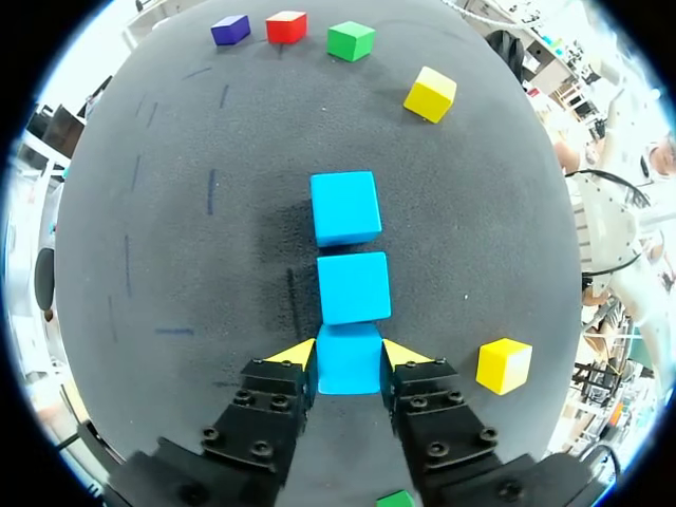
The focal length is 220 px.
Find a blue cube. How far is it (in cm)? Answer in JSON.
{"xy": [345, 211], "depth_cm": 9.7}
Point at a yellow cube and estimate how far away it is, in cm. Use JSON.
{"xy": [430, 97], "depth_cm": 12.0}
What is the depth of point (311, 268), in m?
0.12
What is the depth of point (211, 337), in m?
0.11
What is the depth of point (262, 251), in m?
0.12
